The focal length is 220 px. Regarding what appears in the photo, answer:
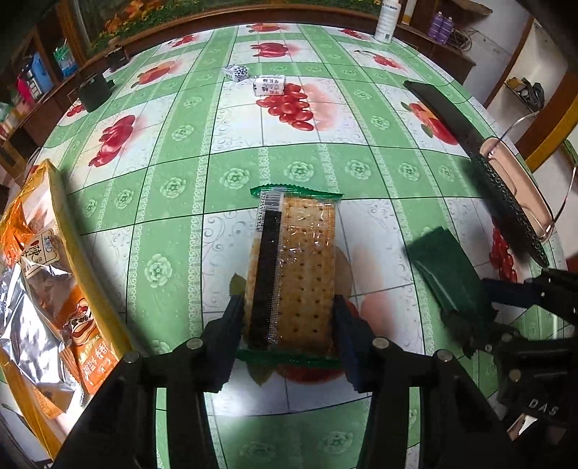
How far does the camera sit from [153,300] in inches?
4.85

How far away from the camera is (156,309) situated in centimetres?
12.1

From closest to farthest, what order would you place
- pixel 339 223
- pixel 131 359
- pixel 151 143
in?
1. pixel 131 359
2. pixel 339 223
3. pixel 151 143

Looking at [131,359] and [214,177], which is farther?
[214,177]

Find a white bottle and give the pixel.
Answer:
[387, 21]

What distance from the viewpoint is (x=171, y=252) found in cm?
13.7

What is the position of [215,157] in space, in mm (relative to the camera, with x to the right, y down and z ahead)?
(-61, -65, 171)

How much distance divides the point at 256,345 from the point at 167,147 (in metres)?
0.186

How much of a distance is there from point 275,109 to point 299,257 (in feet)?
0.535

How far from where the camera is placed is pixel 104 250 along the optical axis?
0.135 m

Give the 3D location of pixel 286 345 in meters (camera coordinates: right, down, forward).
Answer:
(-0.001, 0.053, 0.097)

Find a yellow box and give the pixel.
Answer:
(90,274)

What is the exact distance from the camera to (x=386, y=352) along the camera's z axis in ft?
0.222

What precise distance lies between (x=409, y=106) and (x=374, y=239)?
0.702 feet

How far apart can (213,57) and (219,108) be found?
0.183 meters

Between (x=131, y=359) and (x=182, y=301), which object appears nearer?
(x=131, y=359)

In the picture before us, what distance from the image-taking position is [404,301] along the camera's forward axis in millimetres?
130

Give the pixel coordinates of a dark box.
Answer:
[94,91]

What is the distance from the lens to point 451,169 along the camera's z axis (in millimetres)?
184

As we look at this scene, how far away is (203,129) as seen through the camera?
186mm
